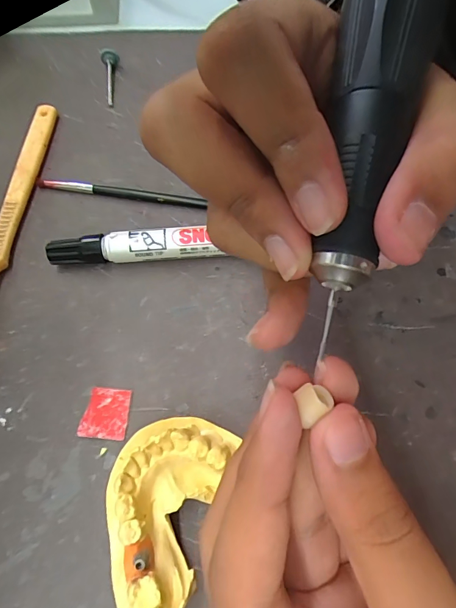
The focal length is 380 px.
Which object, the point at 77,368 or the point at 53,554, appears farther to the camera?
the point at 77,368

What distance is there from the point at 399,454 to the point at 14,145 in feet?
0.849

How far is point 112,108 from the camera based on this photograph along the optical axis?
232mm

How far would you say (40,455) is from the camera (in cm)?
15.5

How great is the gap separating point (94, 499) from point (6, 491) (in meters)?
0.035

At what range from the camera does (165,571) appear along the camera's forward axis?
131 millimetres

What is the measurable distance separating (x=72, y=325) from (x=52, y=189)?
8.1 cm

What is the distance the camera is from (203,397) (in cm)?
16.5

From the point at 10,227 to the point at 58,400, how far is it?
9.1 cm

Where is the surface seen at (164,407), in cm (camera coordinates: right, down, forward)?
(-2.7, 4.4, 16.4)

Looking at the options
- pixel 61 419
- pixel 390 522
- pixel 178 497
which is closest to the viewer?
pixel 390 522

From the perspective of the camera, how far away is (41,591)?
0.451ft

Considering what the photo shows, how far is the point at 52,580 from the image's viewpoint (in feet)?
0.454

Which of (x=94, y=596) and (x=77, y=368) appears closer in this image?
(x=94, y=596)

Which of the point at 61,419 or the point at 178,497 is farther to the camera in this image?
the point at 61,419

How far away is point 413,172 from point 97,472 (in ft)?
0.496

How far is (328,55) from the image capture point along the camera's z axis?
9.9 cm

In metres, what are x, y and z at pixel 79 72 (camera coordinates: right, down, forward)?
(-0.097, -0.151, 0.248)

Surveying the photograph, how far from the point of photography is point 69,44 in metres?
0.255

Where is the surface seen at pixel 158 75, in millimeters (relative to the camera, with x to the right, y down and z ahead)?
(-47, -154, 255)

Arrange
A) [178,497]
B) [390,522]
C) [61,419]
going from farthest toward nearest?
[61,419], [178,497], [390,522]

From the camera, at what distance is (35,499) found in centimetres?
14.9

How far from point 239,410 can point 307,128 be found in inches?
4.65
